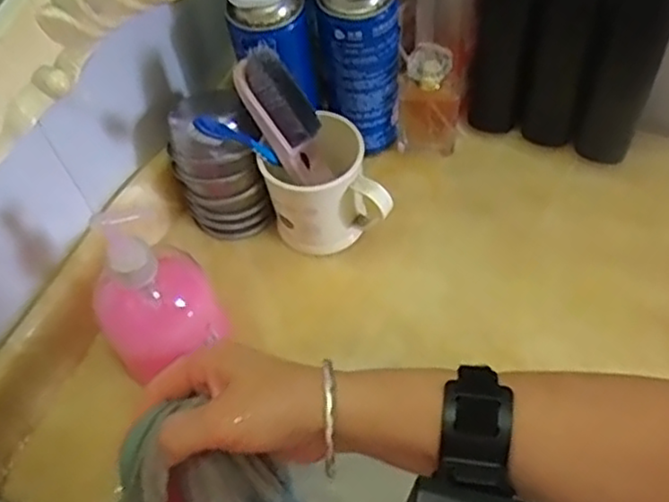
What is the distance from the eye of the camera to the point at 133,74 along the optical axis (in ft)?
1.772

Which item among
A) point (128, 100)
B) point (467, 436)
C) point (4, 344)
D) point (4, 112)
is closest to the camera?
point (467, 436)

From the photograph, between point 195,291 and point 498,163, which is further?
point 498,163

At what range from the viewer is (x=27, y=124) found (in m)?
0.411

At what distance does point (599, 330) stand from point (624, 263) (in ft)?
0.219

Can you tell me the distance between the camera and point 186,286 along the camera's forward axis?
0.508 meters

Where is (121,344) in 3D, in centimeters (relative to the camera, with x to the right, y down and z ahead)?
(-15.2, 6.7, 50.2)

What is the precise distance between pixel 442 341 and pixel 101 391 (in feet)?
0.865

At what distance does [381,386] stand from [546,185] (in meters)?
0.321

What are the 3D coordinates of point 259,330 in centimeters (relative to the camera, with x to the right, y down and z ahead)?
(-6.1, 6.5, 57.3)

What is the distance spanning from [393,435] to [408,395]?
0.022 m

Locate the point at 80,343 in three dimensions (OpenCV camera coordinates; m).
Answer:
(-0.198, 0.072, 0.547)

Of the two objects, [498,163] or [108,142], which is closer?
[108,142]

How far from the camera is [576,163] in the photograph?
2.076 ft

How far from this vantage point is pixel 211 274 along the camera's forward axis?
0.600 metres

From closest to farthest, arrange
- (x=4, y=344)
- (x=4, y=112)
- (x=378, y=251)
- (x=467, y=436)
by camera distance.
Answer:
(x=467, y=436), (x=4, y=112), (x=4, y=344), (x=378, y=251)

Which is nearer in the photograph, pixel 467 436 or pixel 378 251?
pixel 467 436

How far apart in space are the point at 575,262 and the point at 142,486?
383mm

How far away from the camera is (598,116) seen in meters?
0.605

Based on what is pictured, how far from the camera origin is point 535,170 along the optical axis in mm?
631

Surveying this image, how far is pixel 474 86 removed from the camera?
25.13 inches

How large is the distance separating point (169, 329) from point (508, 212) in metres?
0.307

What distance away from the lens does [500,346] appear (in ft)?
1.768
